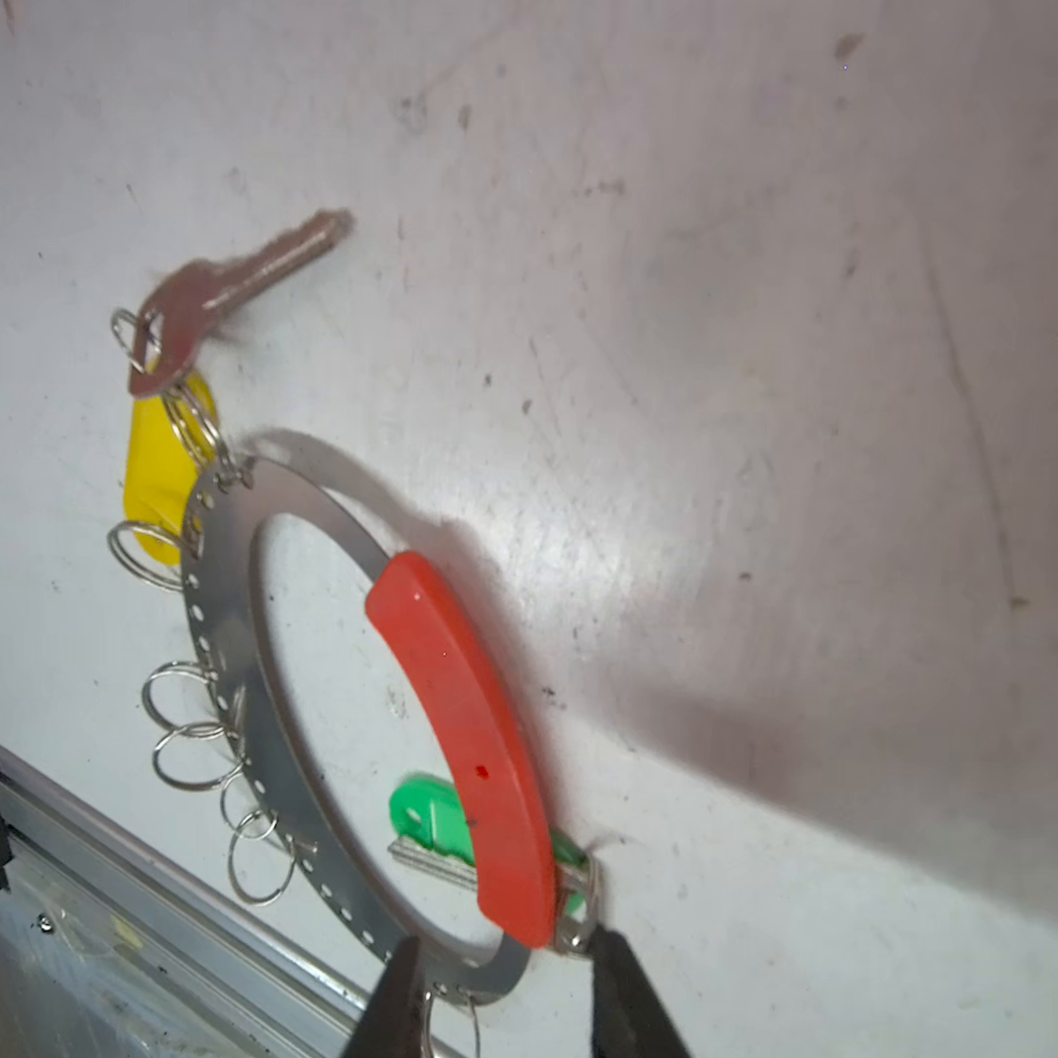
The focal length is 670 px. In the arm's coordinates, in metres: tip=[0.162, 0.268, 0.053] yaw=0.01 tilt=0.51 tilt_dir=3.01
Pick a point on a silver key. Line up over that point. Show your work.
Silver key: pixel (236, 288)
Where the gripper would land: (595, 791)
Error right in the image ~ -0.074 m
Error up in the image ~ 0.084 m
Image right, in the arm's axes = (cos(yaw), sin(yaw)) = (cos(0.01), sin(0.01)) = (1.000, 0.010)
Image up, in the arm's axes = (-sin(yaw), cos(yaw)) = (-0.010, 1.000)
Move = error right * image right + error up * image up = -0.074 * (1.000, 0.010) + 0.084 * (-0.010, 1.000) = (-0.075, 0.083) m
Target = tip + move = (0.162, 0.268) + (-0.075, 0.083) = (0.087, 0.351) m
Length of the move = sqrt((-0.075)**2 + 0.083**2) = 0.112 m
Lined up to begin with (within 0.02 m)? 0.112 >= 0.02, so no
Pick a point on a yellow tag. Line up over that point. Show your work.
Yellow tag: pixel (157, 469)
Where the gripper would land: (595, 791)
Error right in the image ~ -0.108 m
Error up in the image ~ 0.048 m
Image right, in the arm's axes = (cos(yaw), sin(yaw)) = (cos(0.01), sin(0.01)) = (1.000, 0.010)
Image up, in the arm's axes = (-sin(yaw), cos(yaw)) = (-0.010, 1.000)
Move = error right * image right + error up * image up = -0.108 * (1.000, 0.010) + 0.048 * (-0.010, 1.000) = (-0.108, 0.047) m
Target = tip + move = (0.162, 0.268) + (-0.108, 0.047) = (0.054, 0.315) m
Length of the move = sqrt((-0.108)**2 + 0.047**2) = 0.118 m
Lined up to begin with (within 0.02 m)? 0.118 >= 0.02, so no
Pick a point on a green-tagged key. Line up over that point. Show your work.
Green-tagged key: pixel (429, 818)
Where the gripper would land: (595, 791)
Error right in the image ~ -0.038 m
Error up in the image ~ -0.021 m
Image right, in the arm's axes = (cos(yaw), sin(yaw)) = (cos(0.01), sin(0.01)) = (1.000, 0.010)
Image up, in the arm's axes = (-sin(yaw), cos(yaw)) = (-0.010, 1.000)
Move = error right * image right + error up * image up = -0.038 * (1.000, 0.010) + (-0.021) * (-0.010, 1.000) = (-0.038, -0.021) m
Target = tip + move = (0.162, 0.268) + (-0.038, -0.021) = (0.124, 0.247) m
Length of the move = sqrt((-0.038)**2 + (-0.021)**2) = 0.043 m
Lined up to begin with (within 0.02 m)? 0.043 >= 0.02, so no
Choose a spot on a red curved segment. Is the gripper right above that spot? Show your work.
Red curved segment: pixel (461, 721)
Where the gripper would land: (595, 791)
Error right in the image ~ -0.023 m
Error up in the image ~ 0.014 m
Image right, in the arm's axes = (cos(yaw), sin(yaw)) = (cos(0.01), sin(0.01)) = (1.000, 0.010)
Image up, in the arm's axes = (-sin(yaw), cos(yaw)) = (-0.010, 1.000)
Move = error right * image right + error up * image up = -0.023 * (1.000, 0.010) + 0.014 * (-0.010, 1.000) = (-0.023, 0.014) m
Target = tip + move = (0.162, 0.268) + (-0.023, 0.014) = (0.139, 0.282) m
Length of the move = sqrt((-0.023)**2 + 0.014**2) = 0.027 m
Lined up (within 0.02 m)? 0.027 >= 0.02, so no
